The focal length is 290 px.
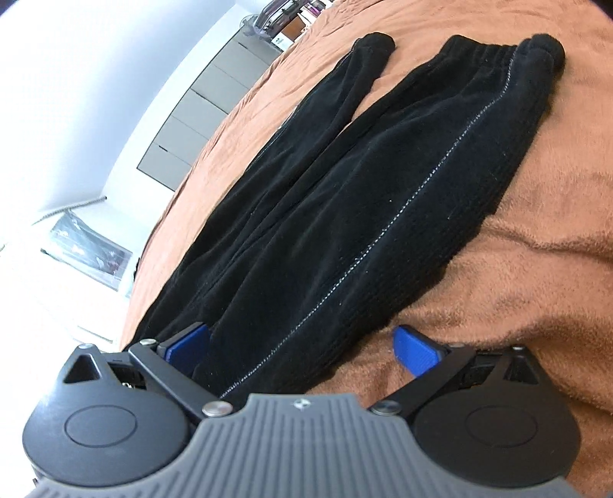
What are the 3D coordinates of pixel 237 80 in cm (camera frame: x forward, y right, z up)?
(279.9, -80.7, 203.8)

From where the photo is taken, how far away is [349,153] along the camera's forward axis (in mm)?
244

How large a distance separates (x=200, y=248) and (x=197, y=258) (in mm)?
16

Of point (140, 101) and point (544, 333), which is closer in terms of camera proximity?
point (544, 333)

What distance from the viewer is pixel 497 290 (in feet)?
0.319

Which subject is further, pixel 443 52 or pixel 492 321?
pixel 443 52

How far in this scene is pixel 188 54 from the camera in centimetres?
245.6

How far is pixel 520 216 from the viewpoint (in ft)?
0.334

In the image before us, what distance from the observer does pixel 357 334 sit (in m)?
0.138

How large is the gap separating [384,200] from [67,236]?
3163 millimetres

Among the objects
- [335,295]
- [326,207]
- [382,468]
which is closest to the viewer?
[382,468]

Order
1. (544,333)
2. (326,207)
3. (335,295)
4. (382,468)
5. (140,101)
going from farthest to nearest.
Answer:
(140,101), (326,207), (335,295), (544,333), (382,468)

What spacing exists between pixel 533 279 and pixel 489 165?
58mm

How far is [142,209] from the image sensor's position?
126.81 inches

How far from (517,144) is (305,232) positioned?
149 millimetres

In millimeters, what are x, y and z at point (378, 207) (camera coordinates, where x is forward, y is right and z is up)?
(165, 43, 29)

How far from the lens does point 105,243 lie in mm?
2511

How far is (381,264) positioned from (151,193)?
371.4 cm

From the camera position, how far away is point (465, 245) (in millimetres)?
120

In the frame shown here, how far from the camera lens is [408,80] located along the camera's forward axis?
20.2 cm

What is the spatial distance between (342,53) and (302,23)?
1.769 meters

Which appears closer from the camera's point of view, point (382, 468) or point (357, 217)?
point (382, 468)

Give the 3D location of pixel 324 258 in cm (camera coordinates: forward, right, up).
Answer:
(18.2, 1.1, -0.2)
